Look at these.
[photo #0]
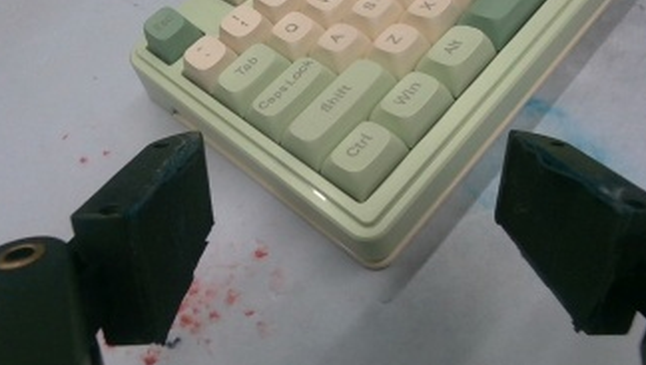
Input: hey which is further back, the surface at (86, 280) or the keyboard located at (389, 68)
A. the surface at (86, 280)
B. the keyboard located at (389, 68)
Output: B.
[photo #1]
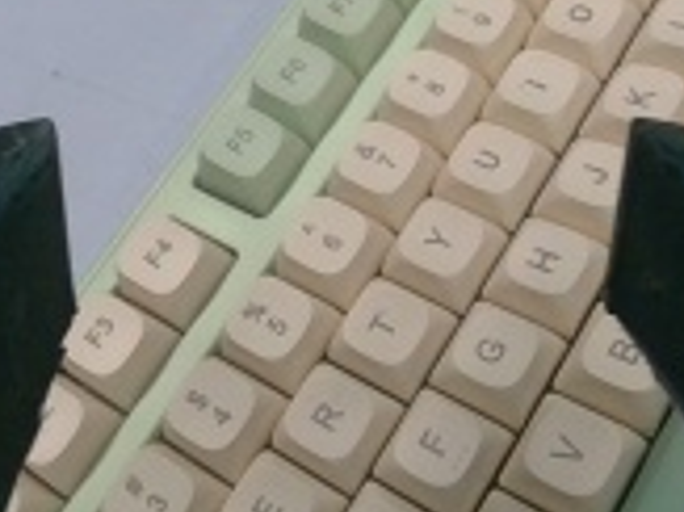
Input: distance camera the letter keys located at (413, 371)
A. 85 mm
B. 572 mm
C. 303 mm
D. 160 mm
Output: D.
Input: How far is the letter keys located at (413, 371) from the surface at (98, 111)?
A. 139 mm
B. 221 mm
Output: A.
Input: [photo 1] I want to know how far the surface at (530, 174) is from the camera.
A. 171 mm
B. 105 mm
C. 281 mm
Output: A.
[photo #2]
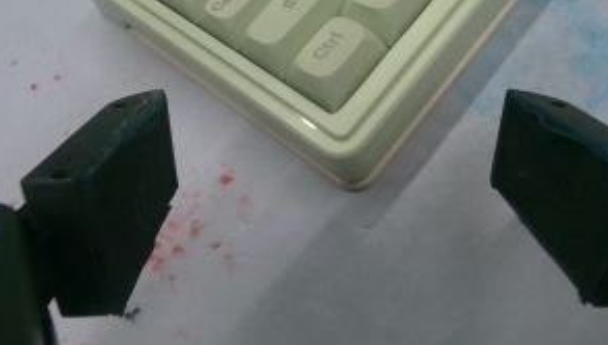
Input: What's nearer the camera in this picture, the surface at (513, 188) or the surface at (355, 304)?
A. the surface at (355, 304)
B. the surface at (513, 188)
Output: B.
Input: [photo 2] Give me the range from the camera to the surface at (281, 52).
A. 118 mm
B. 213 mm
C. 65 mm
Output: A.
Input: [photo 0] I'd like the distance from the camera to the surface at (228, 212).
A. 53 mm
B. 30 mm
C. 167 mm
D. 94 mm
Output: C.
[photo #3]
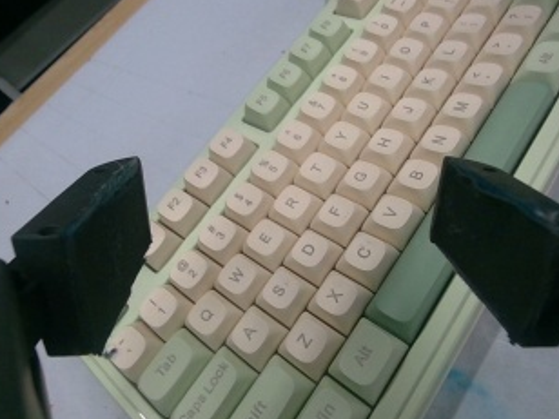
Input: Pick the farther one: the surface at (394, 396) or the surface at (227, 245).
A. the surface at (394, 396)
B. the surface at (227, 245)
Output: B.
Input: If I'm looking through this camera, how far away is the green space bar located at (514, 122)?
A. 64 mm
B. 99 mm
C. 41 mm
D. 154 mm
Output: D.
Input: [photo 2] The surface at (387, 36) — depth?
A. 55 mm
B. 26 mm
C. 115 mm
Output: C.
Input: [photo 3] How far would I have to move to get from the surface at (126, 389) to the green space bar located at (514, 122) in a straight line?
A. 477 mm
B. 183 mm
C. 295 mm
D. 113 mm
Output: B.
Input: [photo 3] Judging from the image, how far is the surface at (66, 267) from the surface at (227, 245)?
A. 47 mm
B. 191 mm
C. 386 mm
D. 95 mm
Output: D.
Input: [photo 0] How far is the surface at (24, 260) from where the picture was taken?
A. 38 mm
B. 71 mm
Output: B.
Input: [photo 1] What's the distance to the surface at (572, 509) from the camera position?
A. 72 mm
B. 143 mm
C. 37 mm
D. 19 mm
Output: B.
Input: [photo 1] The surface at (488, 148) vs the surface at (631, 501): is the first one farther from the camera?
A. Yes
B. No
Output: A.
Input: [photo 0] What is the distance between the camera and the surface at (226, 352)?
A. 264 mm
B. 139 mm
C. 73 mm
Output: B.
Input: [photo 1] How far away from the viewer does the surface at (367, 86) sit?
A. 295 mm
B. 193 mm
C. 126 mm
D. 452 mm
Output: B.
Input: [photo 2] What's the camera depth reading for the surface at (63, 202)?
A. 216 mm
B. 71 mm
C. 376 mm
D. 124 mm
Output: B.
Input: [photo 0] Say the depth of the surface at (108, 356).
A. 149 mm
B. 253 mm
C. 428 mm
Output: A.
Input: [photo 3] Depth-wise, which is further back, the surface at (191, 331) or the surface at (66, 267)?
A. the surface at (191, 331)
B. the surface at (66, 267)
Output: A.
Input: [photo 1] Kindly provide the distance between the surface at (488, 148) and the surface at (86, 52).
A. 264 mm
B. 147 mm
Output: B.
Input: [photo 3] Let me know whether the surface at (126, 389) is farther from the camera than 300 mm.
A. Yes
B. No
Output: B.
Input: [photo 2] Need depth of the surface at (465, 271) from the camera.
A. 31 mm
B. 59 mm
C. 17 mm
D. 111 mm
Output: D.
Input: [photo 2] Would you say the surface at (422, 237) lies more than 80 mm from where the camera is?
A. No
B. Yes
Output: B.
